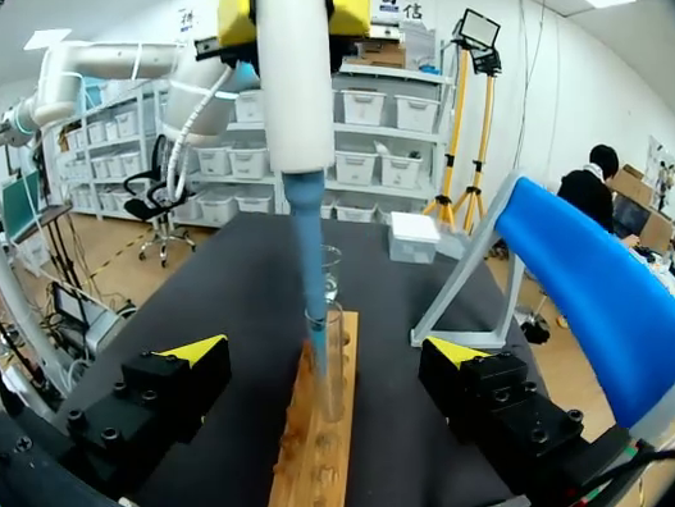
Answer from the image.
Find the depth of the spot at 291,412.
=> 0.249 metres.
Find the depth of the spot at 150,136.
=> 1.924 metres.
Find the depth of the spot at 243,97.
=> 1.613 metres.
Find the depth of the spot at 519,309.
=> 1.541 metres.
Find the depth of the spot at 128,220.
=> 2.410 metres.
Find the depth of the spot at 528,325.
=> 1.385 metres.
